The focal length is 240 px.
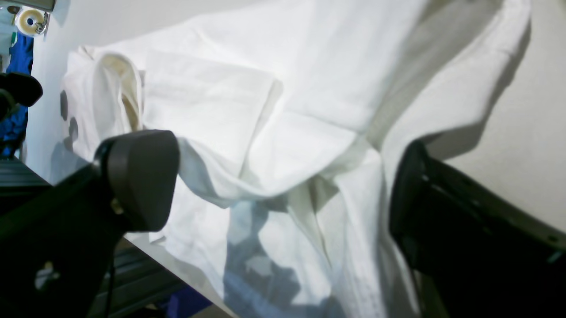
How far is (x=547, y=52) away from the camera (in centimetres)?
7.6

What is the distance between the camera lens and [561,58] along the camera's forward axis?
7.4cm

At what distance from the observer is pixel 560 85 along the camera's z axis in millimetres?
74

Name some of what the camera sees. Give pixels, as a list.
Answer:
- rumpled cloth (274, 101)

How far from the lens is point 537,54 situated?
77 mm

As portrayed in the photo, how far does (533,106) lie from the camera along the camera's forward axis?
78mm

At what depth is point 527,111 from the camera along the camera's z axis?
7.8cm

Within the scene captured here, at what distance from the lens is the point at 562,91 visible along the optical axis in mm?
74
